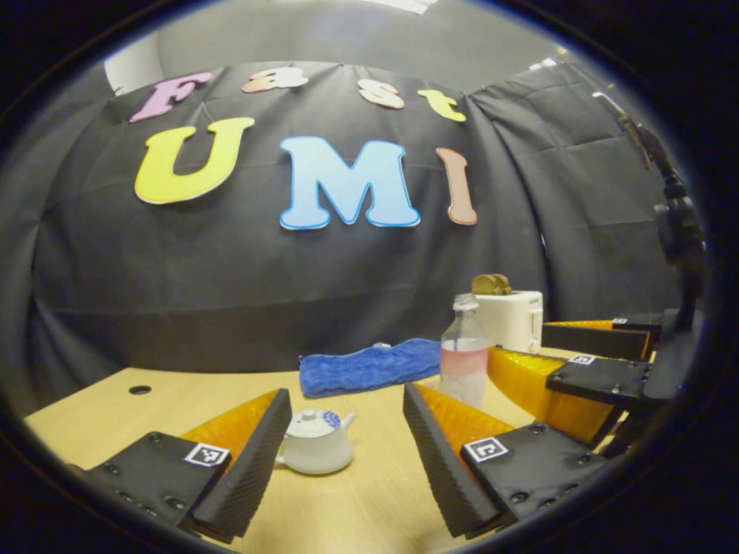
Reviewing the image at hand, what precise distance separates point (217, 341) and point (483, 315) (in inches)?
25.37

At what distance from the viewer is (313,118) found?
2.044 feet

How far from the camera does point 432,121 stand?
30.83 inches

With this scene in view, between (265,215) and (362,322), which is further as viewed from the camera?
(362,322)

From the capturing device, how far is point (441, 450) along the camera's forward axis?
67 millimetres

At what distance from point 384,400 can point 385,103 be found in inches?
42.42

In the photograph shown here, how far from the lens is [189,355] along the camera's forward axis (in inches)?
17.64

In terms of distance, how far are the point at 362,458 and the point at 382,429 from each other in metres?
0.07

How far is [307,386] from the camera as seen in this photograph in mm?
404

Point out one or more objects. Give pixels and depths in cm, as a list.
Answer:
- small white teapot (316, 442): 18.4 cm
- bottle (463, 354): 26.6 cm

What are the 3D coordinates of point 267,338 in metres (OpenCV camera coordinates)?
(-0.237, 0.163, 0.523)

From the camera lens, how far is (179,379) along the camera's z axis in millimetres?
403

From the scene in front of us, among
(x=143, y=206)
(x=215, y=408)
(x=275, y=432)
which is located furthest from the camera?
(x=143, y=206)

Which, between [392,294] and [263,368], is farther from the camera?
[392,294]

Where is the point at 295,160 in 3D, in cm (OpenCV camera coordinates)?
(-19.5, -36.8, 58.6)

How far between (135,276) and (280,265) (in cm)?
38.8

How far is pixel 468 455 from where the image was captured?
58mm

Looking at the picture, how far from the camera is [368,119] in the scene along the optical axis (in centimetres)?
69.6
